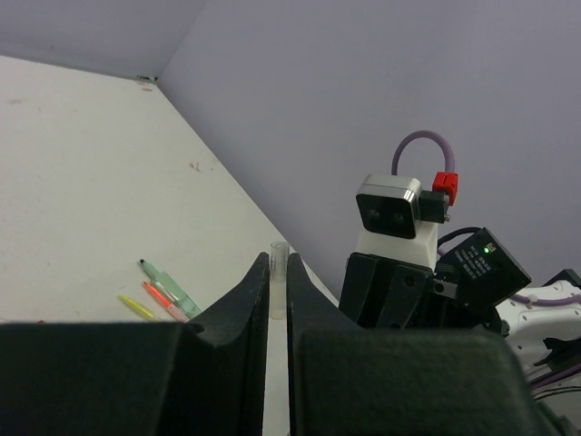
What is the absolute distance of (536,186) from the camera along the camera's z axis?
24.43 inches

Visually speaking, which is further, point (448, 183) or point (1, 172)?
point (1, 172)

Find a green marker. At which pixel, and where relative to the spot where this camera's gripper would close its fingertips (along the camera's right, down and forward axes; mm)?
(168,286), offset (-159, 62, 314)

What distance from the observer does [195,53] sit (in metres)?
0.83

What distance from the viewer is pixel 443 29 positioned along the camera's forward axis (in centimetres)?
63.1

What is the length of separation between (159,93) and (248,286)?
2.740 ft

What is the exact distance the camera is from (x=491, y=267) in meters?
0.28

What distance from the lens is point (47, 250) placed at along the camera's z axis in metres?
0.39

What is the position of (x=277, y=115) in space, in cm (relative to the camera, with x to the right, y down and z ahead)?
(-4.2, -23.2, 78.3)

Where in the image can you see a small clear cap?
(279, 272)

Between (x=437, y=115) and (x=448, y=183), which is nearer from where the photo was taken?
(x=448, y=183)

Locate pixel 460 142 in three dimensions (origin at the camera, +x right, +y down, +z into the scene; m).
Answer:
(0.306, -0.146, 0.655)

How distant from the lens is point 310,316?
0.09 m

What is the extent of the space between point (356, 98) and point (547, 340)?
20.42 inches

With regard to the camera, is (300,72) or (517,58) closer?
(517,58)

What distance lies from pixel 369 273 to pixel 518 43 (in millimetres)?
582

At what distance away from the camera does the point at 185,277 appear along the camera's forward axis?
0.51 meters

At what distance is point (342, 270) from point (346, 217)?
119mm

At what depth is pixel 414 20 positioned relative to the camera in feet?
2.12
